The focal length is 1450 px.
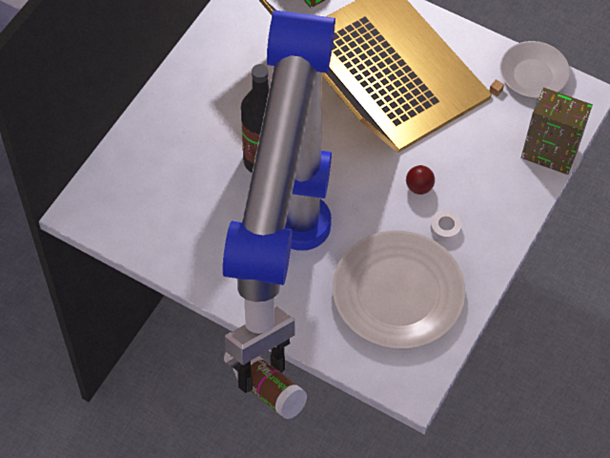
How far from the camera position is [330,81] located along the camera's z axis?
9.010 ft

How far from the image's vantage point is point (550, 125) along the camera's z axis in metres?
2.780

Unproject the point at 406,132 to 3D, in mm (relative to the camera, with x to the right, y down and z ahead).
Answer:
(205, -195, 2924)

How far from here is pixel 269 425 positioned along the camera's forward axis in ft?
11.675

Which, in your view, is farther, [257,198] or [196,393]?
[196,393]

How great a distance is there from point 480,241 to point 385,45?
0.493m

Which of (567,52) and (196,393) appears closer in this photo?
(196,393)

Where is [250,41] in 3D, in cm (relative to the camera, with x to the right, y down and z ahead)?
(-11.5, -39.4, 304.7)

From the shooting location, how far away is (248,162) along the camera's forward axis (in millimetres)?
2862

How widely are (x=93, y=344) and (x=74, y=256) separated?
41.6 centimetres

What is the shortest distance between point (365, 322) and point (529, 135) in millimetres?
499

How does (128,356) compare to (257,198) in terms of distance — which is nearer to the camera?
(257,198)

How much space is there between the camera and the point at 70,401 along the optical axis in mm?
3584

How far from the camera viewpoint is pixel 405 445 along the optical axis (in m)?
3.537

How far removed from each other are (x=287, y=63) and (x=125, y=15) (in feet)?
2.126

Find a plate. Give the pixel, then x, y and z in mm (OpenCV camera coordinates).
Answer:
(398,289), at (178, 115, 2756)

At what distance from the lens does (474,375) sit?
3.631 m

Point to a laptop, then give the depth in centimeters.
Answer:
[397,72], 299.6 centimeters

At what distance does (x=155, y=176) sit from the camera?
9.445 ft
